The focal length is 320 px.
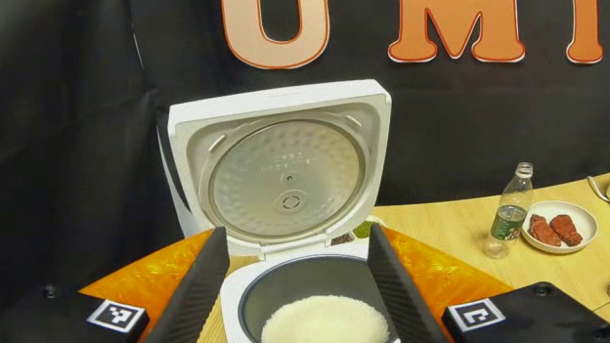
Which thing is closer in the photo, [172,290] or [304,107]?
[172,290]

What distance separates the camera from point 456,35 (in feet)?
1.926

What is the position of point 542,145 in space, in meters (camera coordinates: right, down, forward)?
(0.644, -0.038, 0.674)

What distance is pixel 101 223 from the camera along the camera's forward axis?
2.270 feet

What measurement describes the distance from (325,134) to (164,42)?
2.367 feet

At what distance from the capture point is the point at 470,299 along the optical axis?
0.292 feet

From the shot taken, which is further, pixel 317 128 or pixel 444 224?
pixel 444 224

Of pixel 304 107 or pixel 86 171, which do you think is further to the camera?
pixel 86 171

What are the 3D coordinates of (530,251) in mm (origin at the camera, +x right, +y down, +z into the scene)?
(447, 215, 497)

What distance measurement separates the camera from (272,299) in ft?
1.302

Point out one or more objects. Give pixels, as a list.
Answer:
- cooker (309, 337)

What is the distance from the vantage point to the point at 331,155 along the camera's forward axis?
14.06 inches

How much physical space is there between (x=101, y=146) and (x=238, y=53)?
18.10 inches

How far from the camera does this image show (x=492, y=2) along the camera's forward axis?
20.83 inches

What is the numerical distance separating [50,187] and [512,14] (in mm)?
1165

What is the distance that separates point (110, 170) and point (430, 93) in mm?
846

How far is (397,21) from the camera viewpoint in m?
0.600

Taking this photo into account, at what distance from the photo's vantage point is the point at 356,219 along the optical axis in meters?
0.436
